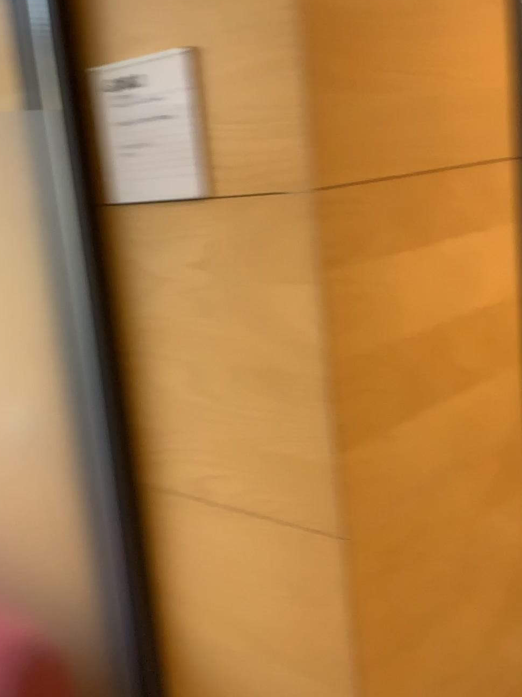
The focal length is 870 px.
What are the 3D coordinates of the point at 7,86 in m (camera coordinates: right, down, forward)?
(-0.45, -0.46, 1.51)

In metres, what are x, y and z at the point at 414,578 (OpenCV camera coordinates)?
(0.25, 0.37, 1.43)

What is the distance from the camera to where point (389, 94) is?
4.22ft

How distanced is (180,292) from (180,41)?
37 cm

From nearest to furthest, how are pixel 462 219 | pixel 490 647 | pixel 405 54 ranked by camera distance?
pixel 405 54 < pixel 462 219 < pixel 490 647

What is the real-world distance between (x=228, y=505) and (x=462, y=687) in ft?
1.88

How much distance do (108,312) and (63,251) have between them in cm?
13

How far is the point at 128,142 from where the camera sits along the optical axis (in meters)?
1.35

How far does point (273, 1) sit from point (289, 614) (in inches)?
35.4

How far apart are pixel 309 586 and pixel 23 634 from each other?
0.51m

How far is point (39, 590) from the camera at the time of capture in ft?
4.84

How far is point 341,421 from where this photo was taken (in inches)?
49.1

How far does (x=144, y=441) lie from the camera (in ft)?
4.92

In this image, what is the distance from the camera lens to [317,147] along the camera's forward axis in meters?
1.16

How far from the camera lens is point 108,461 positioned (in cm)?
154

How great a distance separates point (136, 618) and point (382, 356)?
71cm

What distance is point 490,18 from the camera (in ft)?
4.95

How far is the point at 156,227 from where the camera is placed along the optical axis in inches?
53.6

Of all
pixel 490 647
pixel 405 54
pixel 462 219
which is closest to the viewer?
pixel 405 54

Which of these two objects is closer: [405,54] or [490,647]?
[405,54]

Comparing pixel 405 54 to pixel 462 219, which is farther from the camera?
pixel 462 219

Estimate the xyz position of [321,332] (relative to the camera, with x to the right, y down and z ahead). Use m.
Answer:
(0.08, -0.02, 1.20)
